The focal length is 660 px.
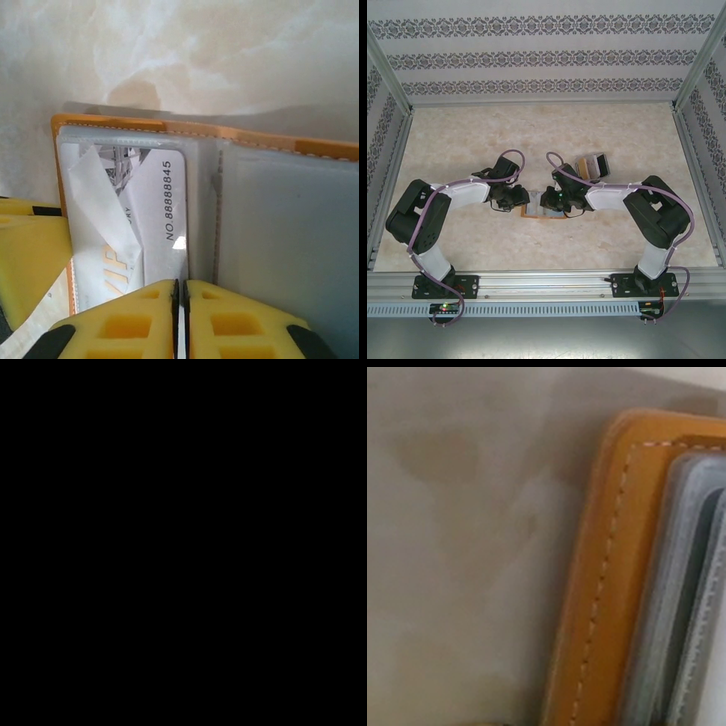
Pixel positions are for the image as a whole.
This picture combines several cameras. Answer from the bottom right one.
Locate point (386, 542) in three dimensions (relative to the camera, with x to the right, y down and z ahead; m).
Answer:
(-0.019, -0.001, 0.077)

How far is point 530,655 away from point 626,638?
14 mm

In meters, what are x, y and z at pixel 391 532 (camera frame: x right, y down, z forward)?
(-0.018, -0.002, 0.077)

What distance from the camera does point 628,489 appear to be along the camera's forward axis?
0.081m

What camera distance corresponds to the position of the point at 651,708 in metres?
0.090

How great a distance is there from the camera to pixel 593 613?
8.5 cm

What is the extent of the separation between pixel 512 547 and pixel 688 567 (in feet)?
0.075

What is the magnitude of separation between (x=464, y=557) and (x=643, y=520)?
2.3cm

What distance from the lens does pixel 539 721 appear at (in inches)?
3.77

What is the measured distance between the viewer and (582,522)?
0.282 feet

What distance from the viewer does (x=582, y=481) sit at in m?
0.086

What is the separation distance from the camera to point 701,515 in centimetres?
8.2

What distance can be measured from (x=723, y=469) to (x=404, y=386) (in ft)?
0.130

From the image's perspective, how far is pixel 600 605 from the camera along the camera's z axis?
0.085 metres
